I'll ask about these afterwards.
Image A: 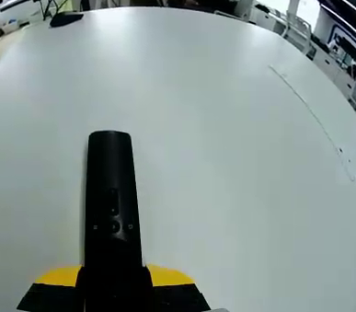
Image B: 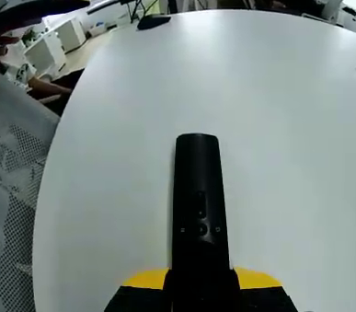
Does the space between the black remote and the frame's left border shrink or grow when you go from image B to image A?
shrink
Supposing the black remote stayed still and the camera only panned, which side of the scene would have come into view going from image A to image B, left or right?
left
